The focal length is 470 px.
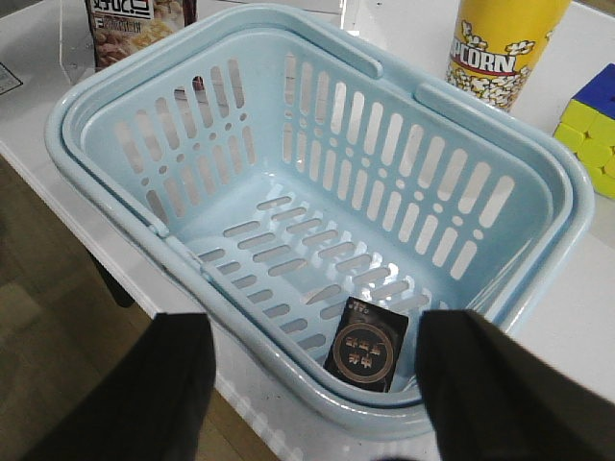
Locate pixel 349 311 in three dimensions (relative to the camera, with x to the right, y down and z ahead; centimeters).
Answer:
(3.8, 7.7, 39.6)

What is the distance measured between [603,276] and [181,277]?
415 mm

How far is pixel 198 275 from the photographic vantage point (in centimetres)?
24.5

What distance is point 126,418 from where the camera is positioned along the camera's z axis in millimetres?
78

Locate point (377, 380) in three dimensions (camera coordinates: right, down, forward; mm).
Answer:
(56, 124, 363)

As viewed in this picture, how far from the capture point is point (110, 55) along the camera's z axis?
1.929 feet

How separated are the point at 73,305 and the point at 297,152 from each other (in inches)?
41.53

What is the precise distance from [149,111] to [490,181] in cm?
25.9

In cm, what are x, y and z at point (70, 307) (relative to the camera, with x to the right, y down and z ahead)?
(-62.8, 23.8, 128.2)

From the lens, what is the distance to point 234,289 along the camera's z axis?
0.794ft

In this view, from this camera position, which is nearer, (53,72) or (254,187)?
(254,187)

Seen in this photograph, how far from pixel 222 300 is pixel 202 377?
136mm

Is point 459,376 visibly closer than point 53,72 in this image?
Yes

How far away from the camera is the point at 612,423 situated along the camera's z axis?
0.229 feet

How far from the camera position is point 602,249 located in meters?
0.480

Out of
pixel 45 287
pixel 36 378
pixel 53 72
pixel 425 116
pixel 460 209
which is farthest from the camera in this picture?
pixel 45 287

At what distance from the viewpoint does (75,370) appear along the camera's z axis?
1.179 m

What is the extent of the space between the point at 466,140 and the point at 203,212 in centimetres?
26.4

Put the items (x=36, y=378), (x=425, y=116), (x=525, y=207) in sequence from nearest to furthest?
(x=525, y=207)
(x=425, y=116)
(x=36, y=378)

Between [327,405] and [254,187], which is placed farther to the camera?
[254,187]

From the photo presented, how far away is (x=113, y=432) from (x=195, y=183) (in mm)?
388

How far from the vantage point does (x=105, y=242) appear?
0.473m

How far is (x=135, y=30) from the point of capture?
56.2cm
